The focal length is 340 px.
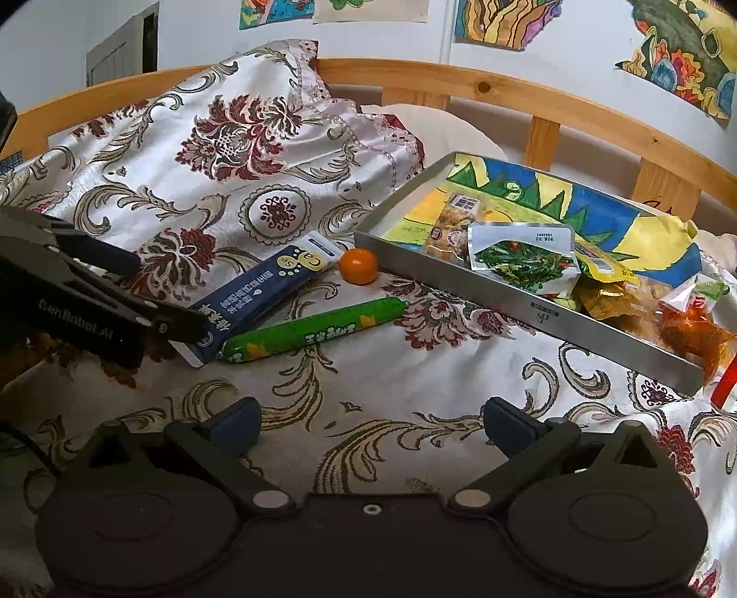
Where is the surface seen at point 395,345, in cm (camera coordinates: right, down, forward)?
(1.6, 1.9, 23.9)

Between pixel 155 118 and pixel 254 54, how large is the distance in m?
0.207

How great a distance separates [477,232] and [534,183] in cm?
21.7

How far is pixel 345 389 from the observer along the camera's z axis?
20.3 centimetres

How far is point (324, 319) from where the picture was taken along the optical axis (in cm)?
23.5

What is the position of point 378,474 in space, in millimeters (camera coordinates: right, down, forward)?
(3, 70, 142)

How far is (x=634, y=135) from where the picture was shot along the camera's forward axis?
345mm

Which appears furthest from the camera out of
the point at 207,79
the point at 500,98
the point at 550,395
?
the point at 500,98

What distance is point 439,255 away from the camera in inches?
11.41

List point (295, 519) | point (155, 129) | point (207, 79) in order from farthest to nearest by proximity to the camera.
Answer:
1. point (207, 79)
2. point (155, 129)
3. point (295, 519)

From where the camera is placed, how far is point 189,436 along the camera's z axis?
0.248 ft

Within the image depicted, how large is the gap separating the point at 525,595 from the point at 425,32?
27.85 inches

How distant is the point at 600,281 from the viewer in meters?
0.245

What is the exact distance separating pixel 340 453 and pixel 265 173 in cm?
37.9

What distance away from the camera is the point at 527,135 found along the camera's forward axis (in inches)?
17.85

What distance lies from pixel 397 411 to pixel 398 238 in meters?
0.213

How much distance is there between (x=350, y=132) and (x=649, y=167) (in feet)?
1.508

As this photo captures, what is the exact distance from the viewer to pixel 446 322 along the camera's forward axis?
257 millimetres

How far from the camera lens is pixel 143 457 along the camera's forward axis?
0.060 meters

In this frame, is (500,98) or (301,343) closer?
(301,343)

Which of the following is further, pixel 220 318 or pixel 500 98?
pixel 500 98

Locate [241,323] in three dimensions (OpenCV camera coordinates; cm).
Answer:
(-9.0, 0.4, 22.5)

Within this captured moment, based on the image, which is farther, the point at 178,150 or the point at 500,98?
the point at 500,98
